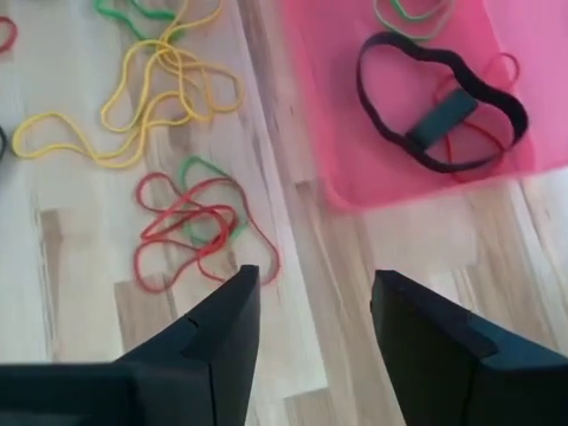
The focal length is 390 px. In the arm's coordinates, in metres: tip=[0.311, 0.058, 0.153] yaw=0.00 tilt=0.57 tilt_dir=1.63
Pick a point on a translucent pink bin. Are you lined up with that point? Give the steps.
Translucent pink bin: pixel (539, 30)
Spot straight below the gripper: (307, 289)
Error right in the picture ≈ 0.187 m
Error up in the picture ≈ 0.206 m
Picture right, in the arm's axes = (cos(yaw), sin(yaw)) = (cos(0.00), sin(0.00)) = (1.000, 0.000)
Picture up, in the arm's axes = (-sin(yaw), cos(yaw)) = (0.000, 1.000)
Move = error right · picture right + error up · picture up = 0.187 · (1.000, 0.000) + 0.206 · (0.000, 1.000) = (0.187, 0.206) m
New position = tip + move = (0.311, 0.058) + (0.187, 0.206) = (0.498, 0.264) m
Distance to move = √(0.187² + 0.206²) = 0.278 m
Lined up (within 0.02 m)? 0.278 ≥ 0.02, so no
